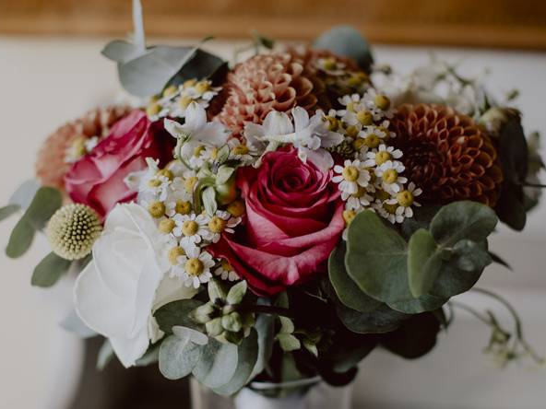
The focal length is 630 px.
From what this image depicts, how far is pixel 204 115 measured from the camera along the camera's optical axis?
36 centimetres

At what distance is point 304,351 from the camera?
1.48ft

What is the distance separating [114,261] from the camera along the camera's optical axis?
14.4 inches

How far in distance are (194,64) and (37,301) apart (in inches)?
14.4

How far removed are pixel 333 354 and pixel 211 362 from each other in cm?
9

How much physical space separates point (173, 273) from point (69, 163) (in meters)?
0.15

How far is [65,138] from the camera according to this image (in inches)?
18.0

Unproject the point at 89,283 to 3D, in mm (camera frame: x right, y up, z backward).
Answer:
(-110, -47, -379)

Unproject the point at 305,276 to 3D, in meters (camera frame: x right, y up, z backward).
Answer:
(0.02, -0.04, -0.35)

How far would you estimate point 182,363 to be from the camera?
371mm

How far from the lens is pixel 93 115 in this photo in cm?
46

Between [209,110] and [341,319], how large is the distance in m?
0.16

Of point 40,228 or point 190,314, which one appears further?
point 40,228

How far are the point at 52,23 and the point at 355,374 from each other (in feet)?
2.20

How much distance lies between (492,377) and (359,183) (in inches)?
19.7

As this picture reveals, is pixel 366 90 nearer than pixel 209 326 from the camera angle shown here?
No

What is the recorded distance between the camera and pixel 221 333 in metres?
0.34

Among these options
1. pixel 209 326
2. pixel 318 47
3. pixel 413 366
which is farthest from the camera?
pixel 413 366

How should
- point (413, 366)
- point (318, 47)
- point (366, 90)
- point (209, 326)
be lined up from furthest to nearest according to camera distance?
point (413, 366) → point (318, 47) → point (366, 90) → point (209, 326)

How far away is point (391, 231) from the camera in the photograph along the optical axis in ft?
1.10

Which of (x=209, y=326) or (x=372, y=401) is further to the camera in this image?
(x=372, y=401)

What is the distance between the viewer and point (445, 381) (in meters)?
0.75

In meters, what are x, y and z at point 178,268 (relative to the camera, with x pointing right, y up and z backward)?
(-0.05, -0.03, -0.34)
